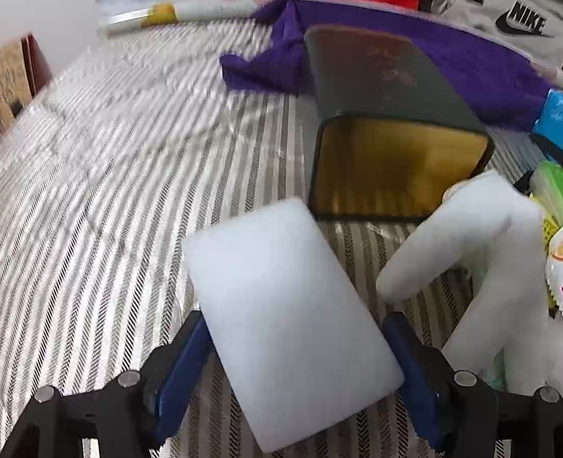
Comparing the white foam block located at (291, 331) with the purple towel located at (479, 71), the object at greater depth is the purple towel.
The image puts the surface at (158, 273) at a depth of 5.3 inches.
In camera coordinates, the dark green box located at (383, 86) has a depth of 4.7 inches.
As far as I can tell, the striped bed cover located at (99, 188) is 6.6 inches from the camera.
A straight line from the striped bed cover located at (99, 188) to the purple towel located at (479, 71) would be 15.8 inches long.
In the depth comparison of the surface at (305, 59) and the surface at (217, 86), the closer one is the surface at (305, 59).
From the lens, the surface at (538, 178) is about 5.4 inches away.
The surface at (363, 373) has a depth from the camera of 3.5 inches.
